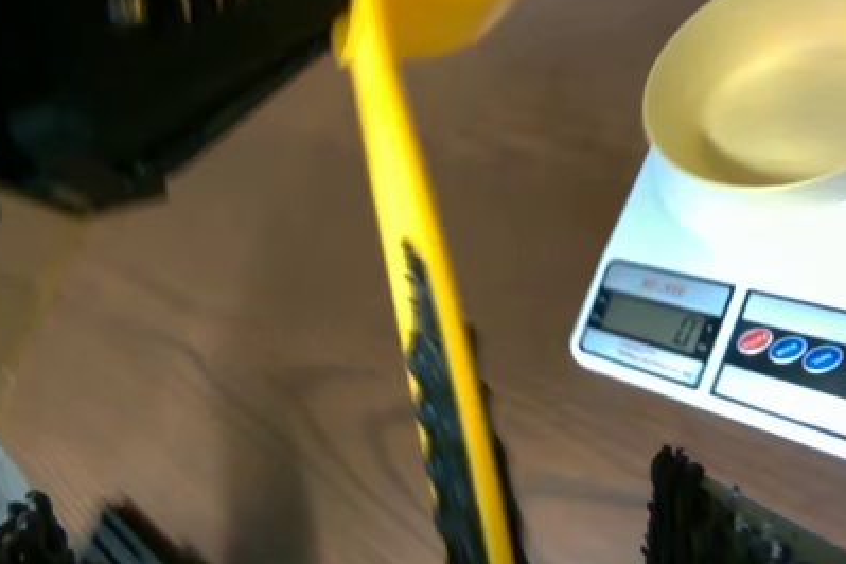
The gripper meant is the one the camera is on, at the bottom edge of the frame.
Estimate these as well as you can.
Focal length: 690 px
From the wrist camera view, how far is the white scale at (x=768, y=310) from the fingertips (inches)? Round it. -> 12 inches
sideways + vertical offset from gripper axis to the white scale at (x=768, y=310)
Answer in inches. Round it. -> right 8 inches, then down 3 inches
